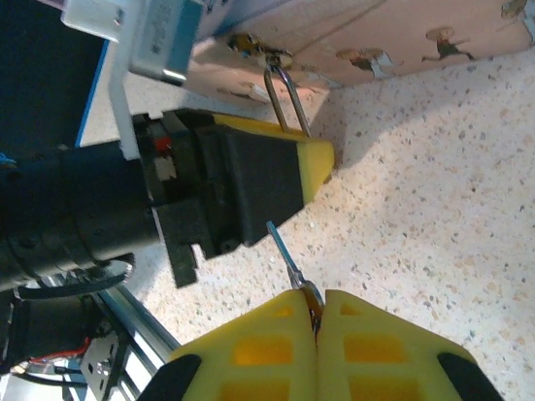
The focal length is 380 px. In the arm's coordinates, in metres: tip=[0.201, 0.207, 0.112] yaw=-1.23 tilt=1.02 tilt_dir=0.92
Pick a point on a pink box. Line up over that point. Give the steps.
Pink box: at (417, 3)
Going straight down, the gripper lands at: (473, 307)
Gap right in the picture ≈ 0.018 m, after correcting for the viewing angle (in raw pixels, the point is left of the landing spot)
Gap up in the picture ≈ 0.110 m
Picture right, in the arm's axes = (cos(yaw), sin(yaw)) = (cos(-1.23), sin(-1.23)) = (0.334, -0.942)
Picture up, in the arm's axes = (-sin(yaw), cos(yaw)) = (0.942, 0.334)
Move = gap right × picture right + gap up × picture up = 0.018 × (0.334, -0.942) + 0.110 × (0.942, 0.334) = (0.110, 0.020) m
New position = tip + move = (0.201, 0.207) + (0.110, 0.020) = (0.311, 0.227) m
Distance to move = √(0.110² + 0.020²) = 0.112 m
Already lined up (within 0.02 m)? 0.112 ≥ 0.02, so no
